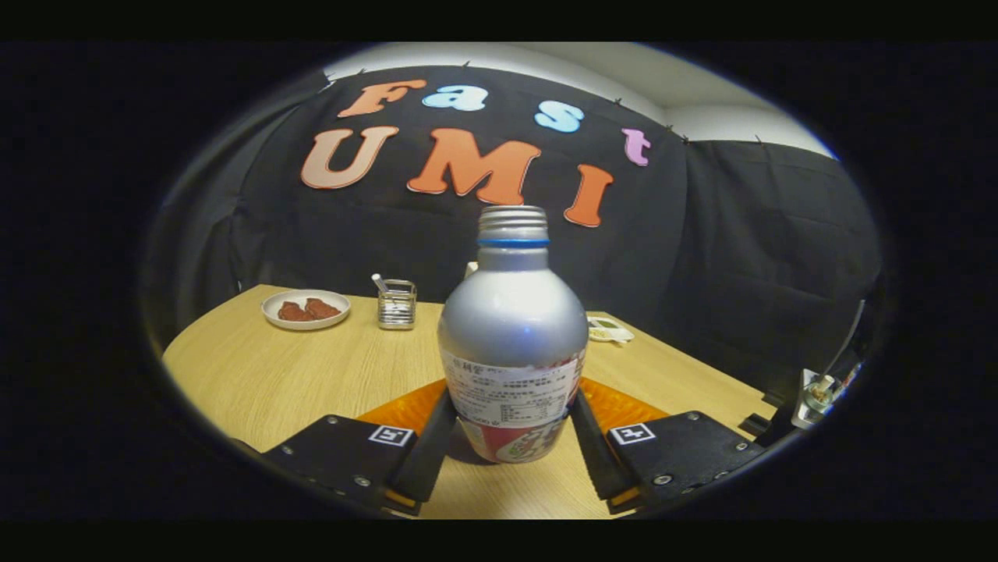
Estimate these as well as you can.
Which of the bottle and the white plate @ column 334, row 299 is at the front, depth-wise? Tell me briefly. The bottle.
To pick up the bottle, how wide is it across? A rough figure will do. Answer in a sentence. I'd say 59 mm.
